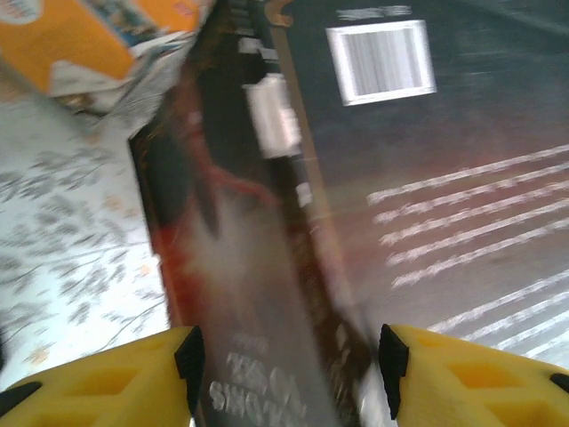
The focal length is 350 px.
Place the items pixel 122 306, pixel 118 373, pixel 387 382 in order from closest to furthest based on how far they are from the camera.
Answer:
pixel 118 373 < pixel 387 382 < pixel 122 306

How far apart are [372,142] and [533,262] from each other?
0.223ft

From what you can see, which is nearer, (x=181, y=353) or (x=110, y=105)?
(x=181, y=353)

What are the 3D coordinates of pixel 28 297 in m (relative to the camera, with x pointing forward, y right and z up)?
(0.250, -0.189, -0.061)

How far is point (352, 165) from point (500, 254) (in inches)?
2.21

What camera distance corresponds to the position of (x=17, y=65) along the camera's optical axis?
0.28 m

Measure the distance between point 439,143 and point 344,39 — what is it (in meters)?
0.04

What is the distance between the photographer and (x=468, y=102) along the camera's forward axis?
0.368 feet

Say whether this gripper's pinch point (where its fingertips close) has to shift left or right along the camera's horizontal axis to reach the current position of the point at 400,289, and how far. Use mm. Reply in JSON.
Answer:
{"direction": "right", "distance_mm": 31}

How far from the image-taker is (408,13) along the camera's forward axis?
0.11m

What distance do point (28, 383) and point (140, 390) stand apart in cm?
2.2

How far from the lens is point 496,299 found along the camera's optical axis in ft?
0.34

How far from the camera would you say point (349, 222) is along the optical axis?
96mm

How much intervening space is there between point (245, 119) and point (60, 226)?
248 mm

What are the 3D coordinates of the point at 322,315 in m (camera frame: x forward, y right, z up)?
(0.093, 0.009, -0.027)

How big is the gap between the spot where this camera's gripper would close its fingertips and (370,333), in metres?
0.02

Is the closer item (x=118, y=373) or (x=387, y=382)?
(x=118, y=373)

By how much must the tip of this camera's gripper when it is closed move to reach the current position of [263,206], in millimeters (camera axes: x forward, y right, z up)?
(8, -9, 36)

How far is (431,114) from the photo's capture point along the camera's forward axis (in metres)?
0.11

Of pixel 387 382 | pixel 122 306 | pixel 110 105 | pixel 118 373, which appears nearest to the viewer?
pixel 118 373

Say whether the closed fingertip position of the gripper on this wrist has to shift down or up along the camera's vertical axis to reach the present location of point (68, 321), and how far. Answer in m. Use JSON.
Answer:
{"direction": "down", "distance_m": 0.048}

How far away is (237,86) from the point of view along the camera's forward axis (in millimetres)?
102

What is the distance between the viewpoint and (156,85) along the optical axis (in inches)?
14.82

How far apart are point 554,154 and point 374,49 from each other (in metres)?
0.08

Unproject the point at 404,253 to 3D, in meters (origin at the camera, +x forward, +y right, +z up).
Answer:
(0.100, 0.034, -0.012)

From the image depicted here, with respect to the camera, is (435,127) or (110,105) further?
(110,105)

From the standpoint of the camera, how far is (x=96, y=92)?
31.4cm
